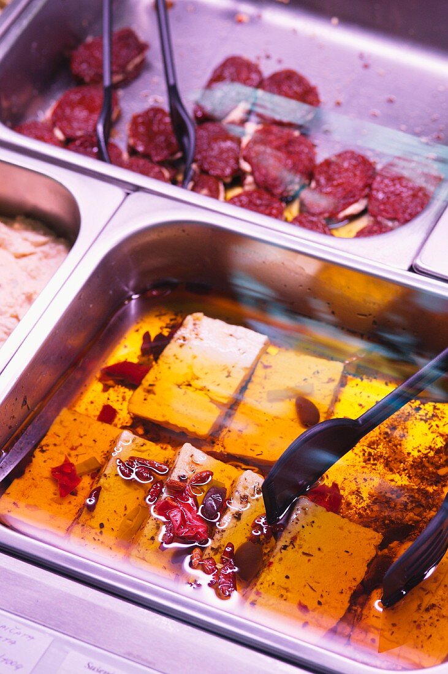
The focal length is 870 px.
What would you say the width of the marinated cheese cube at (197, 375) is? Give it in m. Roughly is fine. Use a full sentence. For the marinated cheese cube at (197, 375), the width is 0.05m.
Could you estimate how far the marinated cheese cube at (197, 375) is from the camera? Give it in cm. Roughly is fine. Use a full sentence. In this image, the depth of the marinated cheese cube at (197, 375) is roughly 53cm.
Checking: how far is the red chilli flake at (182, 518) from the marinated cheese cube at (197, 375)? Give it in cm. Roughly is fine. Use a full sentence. The direct distance between the red chilli flake at (182, 518) and the marinated cheese cube at (197, 375) works out to 10cm.
